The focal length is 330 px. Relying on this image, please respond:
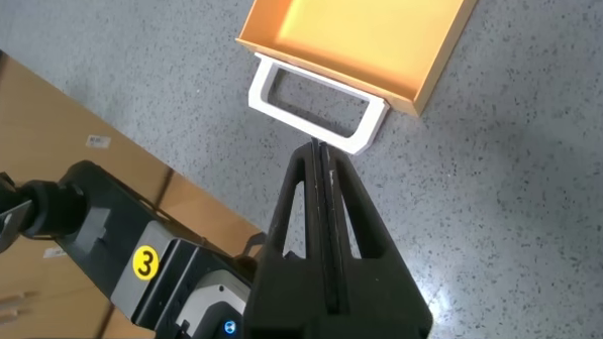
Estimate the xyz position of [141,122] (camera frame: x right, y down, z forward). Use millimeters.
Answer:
(-235, -69, 474)

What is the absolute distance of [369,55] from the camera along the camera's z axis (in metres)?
0.34

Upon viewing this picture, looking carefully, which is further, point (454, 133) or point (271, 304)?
point (454, 133)

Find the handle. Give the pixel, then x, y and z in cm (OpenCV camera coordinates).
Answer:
(286, 113), at (-1.6, -5.8, 34.1)

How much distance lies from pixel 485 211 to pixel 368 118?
131mm

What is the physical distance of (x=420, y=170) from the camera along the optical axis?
0.32 metres

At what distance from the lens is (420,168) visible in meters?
0.32

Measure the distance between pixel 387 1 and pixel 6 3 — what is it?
813mm

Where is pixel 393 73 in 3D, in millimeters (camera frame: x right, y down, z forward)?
(92, -97, 333)

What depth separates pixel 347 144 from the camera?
0.31 m

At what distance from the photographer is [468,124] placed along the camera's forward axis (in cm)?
30.2

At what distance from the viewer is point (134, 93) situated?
19.14 inches

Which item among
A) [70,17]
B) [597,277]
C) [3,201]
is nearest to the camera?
[597,277]

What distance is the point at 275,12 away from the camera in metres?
0.36

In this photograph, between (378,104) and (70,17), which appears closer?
(378,104)

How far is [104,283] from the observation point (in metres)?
0.49

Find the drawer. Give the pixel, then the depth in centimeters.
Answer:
(365, 25), 34.9 centimeters

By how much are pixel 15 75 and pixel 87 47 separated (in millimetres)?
474

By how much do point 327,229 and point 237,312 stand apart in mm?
383
